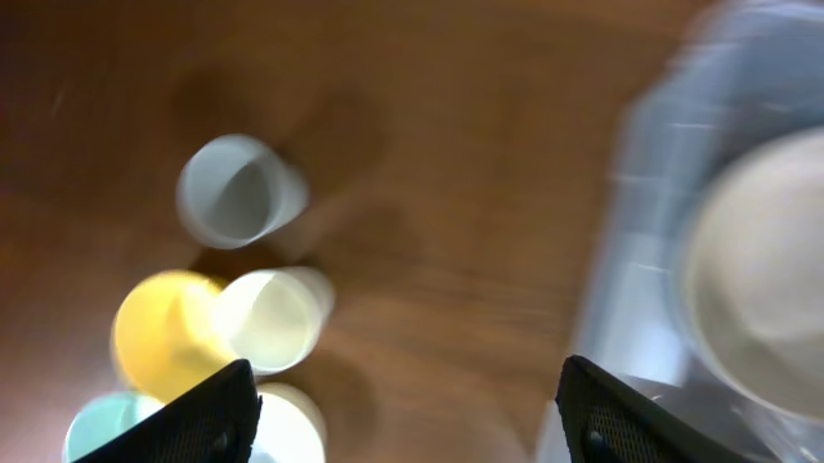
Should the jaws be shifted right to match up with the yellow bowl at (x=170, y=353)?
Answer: No
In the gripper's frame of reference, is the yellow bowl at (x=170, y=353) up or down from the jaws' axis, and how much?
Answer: Down 20.8 centimetres
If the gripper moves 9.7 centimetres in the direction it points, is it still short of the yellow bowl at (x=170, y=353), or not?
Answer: Yes
